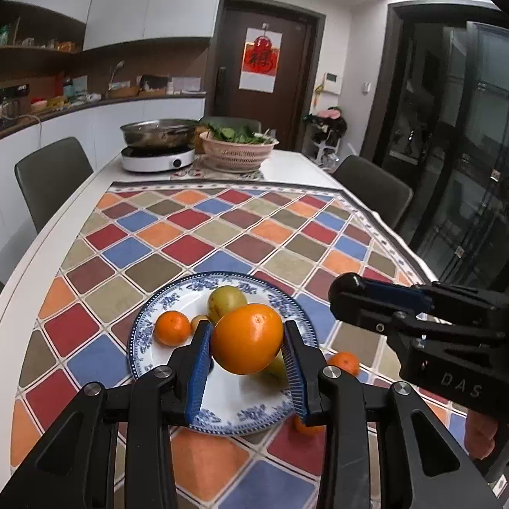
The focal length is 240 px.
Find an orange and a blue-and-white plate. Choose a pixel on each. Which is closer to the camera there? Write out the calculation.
Orange: at (246, 340), depth ≈ 10.2 cm
Blue-and-white plate: at (237, 405), depth ≈ 21.1 cm
Comparison: 10.2 < 21.1
Closer: orange
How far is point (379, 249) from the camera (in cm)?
48.8
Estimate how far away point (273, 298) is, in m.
0.323
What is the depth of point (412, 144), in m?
1.981
